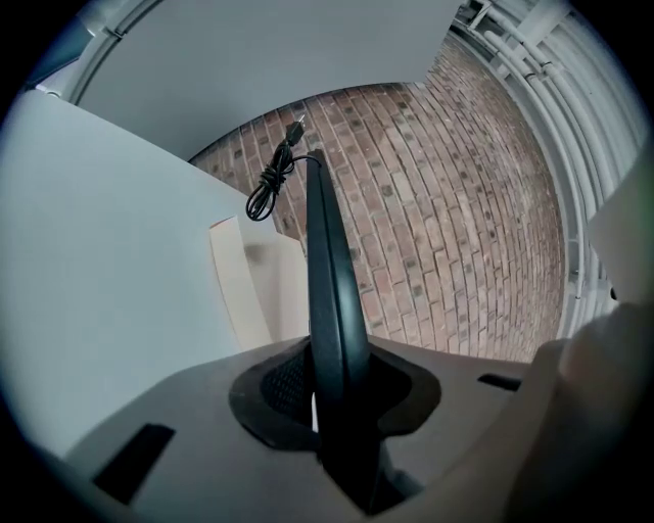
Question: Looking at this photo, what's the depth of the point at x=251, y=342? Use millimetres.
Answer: approx. 199 millimetres

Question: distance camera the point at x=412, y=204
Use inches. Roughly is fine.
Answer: approx. 19 inches

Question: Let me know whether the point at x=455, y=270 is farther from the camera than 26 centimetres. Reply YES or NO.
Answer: YES

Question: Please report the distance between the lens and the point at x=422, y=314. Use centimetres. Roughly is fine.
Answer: approx. 51 centimetres

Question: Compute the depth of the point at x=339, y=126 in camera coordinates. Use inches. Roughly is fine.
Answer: approx. 19 inches

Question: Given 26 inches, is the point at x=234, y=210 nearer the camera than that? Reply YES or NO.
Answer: YES

